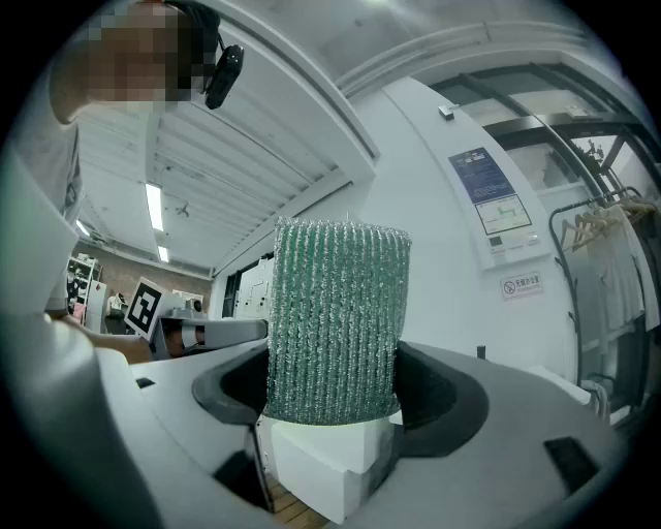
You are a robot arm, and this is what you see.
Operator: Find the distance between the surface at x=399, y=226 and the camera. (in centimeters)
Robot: 104.6 cm
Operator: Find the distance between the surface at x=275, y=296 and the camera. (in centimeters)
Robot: 9.7 cm
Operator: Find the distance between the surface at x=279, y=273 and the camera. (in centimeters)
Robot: 9.9 cm
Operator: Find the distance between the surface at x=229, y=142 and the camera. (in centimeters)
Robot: 109.6 cm
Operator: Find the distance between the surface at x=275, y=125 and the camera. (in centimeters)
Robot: 106.6 cm
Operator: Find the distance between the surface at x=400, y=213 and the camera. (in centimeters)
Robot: 106.9 cm
